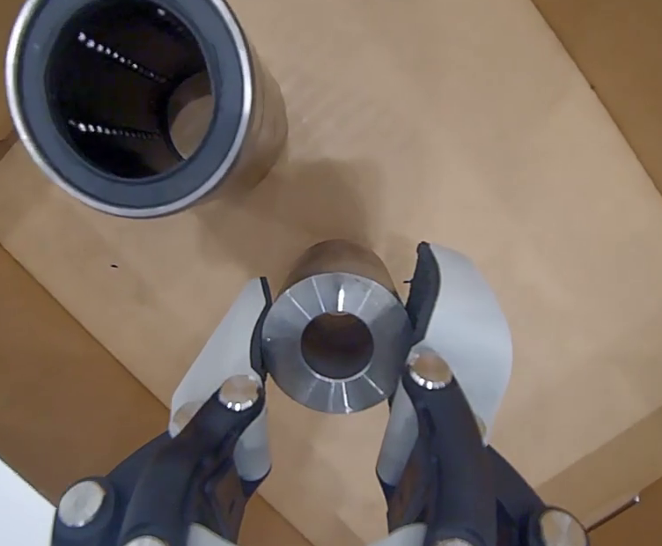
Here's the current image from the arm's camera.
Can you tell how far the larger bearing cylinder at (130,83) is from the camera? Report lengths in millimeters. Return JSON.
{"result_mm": 110}
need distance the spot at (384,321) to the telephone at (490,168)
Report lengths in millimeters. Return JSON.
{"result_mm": null}
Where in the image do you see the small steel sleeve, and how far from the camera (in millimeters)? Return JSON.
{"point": [334, 351], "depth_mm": 109}
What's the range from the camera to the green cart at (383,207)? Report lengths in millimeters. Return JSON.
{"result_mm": null}
